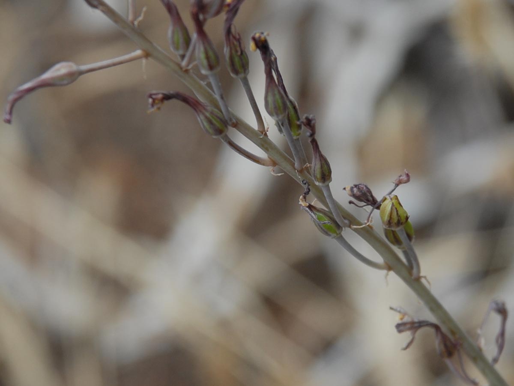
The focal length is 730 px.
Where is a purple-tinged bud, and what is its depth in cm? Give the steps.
Pixel: (198, 107)
Opposite edges: (149, 93), (226, 127)
Apparent size = √((226 - 149)² + (127 - 93)²) = 84 px
Actual size ≈ 1.3 cm
Distance = focal length × actual size / apparent size = 730 × 1.3 / 84 = 11.3 cm
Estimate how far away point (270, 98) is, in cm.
11.6
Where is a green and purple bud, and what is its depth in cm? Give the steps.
Pixel: (270, 82)
Opposite edges: (257, 32), (280, 120)
Apparent size = √((280 - 257)² + (120 - 32)²) = 91 px
Actual size ≈ 1.4 cm
Distance = focal length × actual size / apparent size = 730 × 1.4 / 91 = 11.2 cm
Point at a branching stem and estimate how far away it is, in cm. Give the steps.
Pixel: (113, 61)
Opposite edges: (80, 70), (146, 53)
Apparent size = √((146 - 80)² + (70 - 53)²) = 68 px
Actual size ≈ 1.1 cm
Distance = focal length × actual size / apparent size = 730 × 1.1 / 68 = 11.8 cm
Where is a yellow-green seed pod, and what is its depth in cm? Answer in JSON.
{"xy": [393, 213], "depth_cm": 12.2}
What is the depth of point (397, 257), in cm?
13.0
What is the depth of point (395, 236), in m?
0.128
